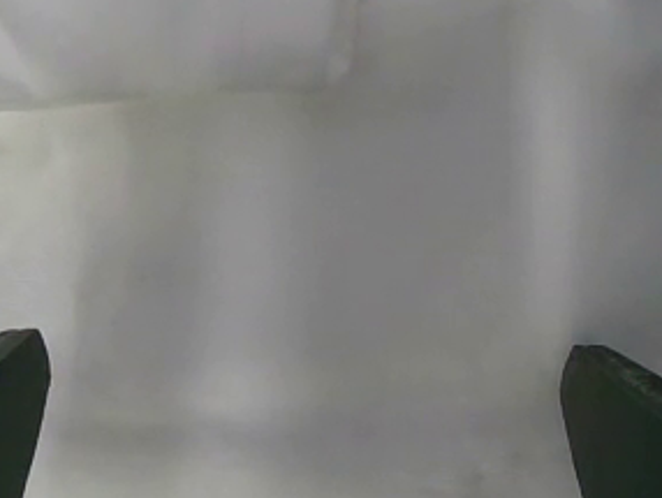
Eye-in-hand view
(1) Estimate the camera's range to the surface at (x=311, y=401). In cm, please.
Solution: 16.8
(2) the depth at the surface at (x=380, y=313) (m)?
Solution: 0.160
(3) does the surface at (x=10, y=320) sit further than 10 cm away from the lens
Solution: Yes.
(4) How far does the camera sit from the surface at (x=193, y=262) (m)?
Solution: 0.167
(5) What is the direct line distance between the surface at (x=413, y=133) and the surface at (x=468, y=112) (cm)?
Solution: 1.0
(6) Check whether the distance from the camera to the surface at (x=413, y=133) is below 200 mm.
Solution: Yes.
